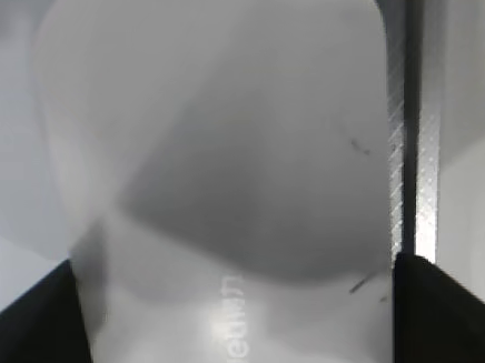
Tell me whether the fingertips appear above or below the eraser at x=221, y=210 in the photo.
The fingertips appear below the eraser at x=221, y=210 in the photo.

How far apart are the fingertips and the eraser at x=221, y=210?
Estimated at 2.9 cm.

